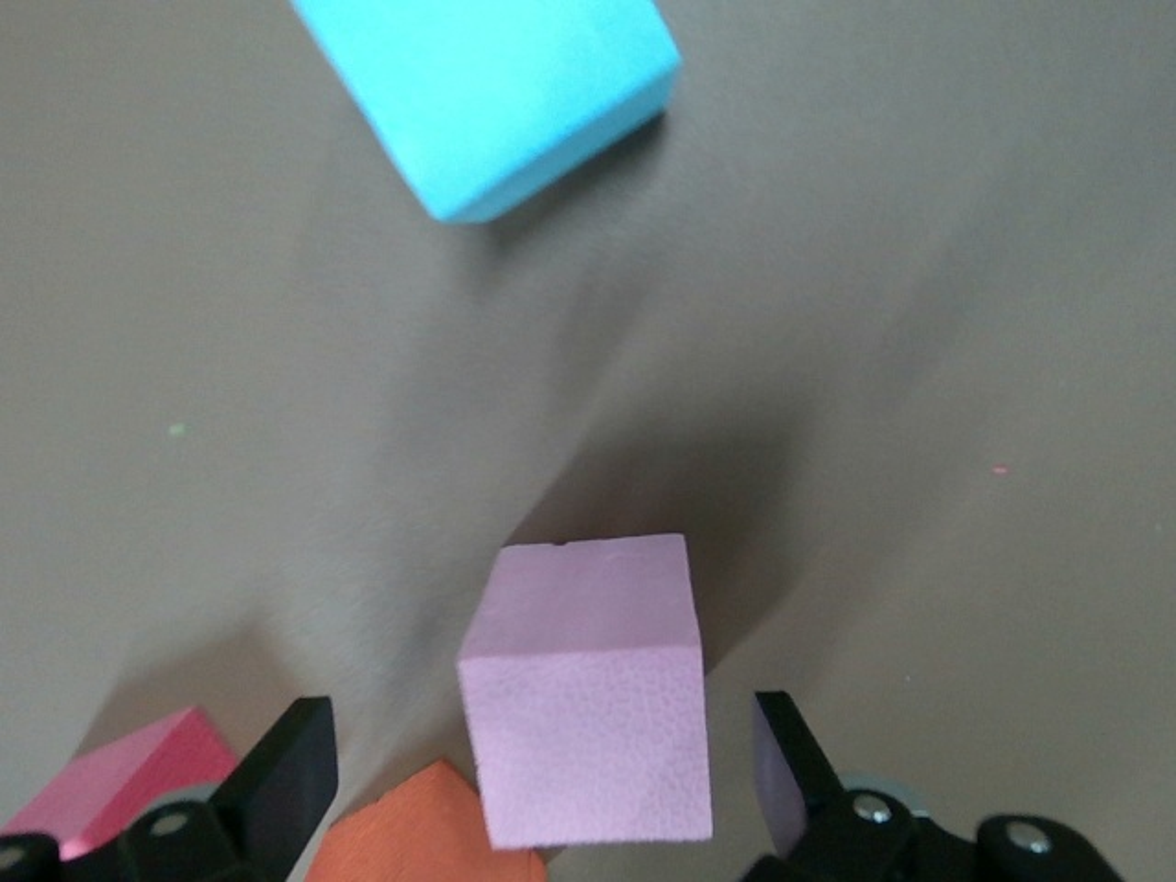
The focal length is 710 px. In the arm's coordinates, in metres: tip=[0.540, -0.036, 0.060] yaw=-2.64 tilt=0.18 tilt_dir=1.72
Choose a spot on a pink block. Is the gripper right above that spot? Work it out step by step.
Pink block: pixel (581, 651)
Going straight down, the gripper lands at: (551, 671)
Offset right in the image ≈ 0.007 m
Offset up in the image ≈ 0.005 m
Image right, in the arm's axes = (cos(yaw), sin(yaw)) = (cos(-2.64), sin(-2.64)) = (-0.877, -0.481)
Image up, in the arm's axes = (-sin(yaw), cos(yaw)) = (0.481, -0.877)
Move = offset right * image right + offset up * image up = 0.007 * (-0.877, -0.481) + 0.005 * (0.481, -0.877) = (-0.004, -0.008) m
Target = tip + move = (0.540, -0.036) + (-0.004, -0.008) = (0.536, -0.044) m
Length of the move = sqrt((-0.004)^2 + (-0.008)^2) = 0.009 m
Lined up (within 0.02 m)? 0.009 < 0.02, so yes
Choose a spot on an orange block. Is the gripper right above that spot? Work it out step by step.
Orange block: pixel (423, 835)
Going straight down, the gripper lands at: (551, 671)
Offset right in the image ≈ -0.048 m
Offset up in the image ≈ -0.083 m
Image right, in the arm's axes = (cos(yaw), sin(yaw)) = (cos(-2.64), sin(-2.64)) = (-0.877, -0.481)
Image up, in the arm's axes = (-sin(yaw), cos(yaw)) = (0.481, -0.877)
Move = offset right * image right + offset up * image up = -0.048 * (-0.877, -0.481) + (-0.083) * (0.481, -0.877) = (0.002, 0.096) m
Target = tip + move = (0.540, -0.036) + (0.002, 0.096) = (0.542, 0.060) m
Length of the move = sqrt(0.002^2 + 0.096^2) = 0.096 m
Lined up (within 0.02 m)? 0.096 >= 0.02, so no
